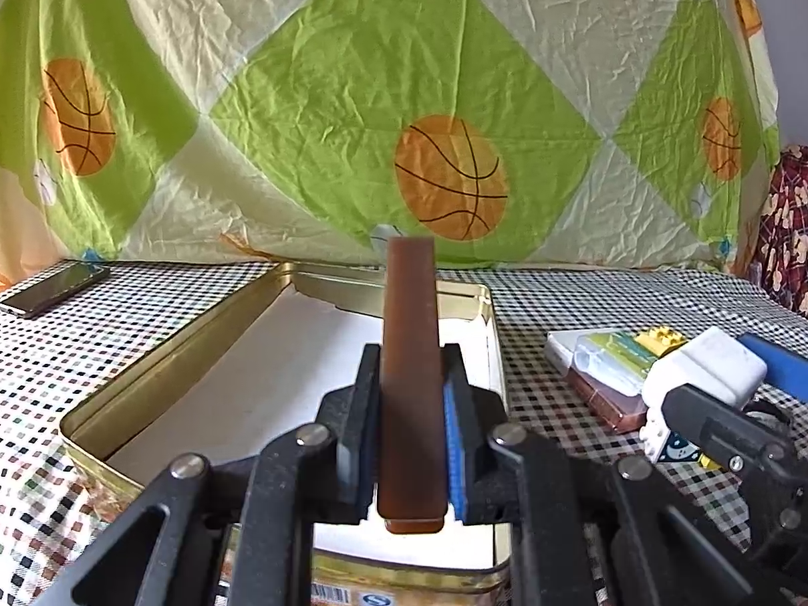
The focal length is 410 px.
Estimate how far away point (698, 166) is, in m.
0.583
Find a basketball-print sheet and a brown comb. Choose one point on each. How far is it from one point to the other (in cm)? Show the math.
Basketball-print sheet: pixel (273, 26), depth ≈ 40.9 cm
Brown comb: pixel (414, 485), depth ≈ 8.3 cm
Offset across the image ≈ 35.9 cm
Depth offset = 40.9 - 8.3 = 32.6 cm
Distance = √(offset across the image² + depth offset²) = √(35.9² + 32.6²) = 48.5 cm
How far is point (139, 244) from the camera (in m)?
0.444
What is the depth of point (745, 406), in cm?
10.6
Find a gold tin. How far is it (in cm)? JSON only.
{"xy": [447, 599], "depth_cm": 9.4}
